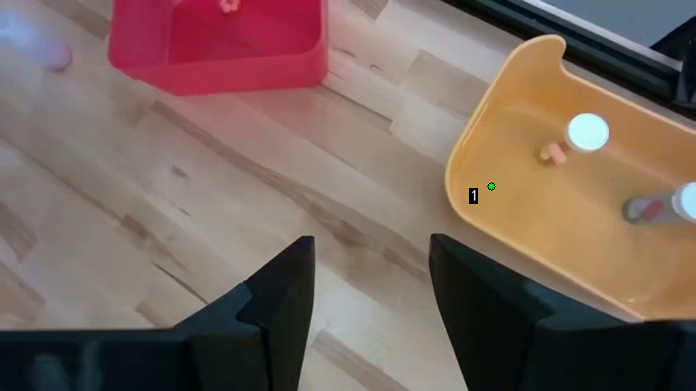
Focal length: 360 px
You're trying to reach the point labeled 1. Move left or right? Right.
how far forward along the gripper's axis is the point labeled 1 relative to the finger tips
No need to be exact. 0.19 metres.
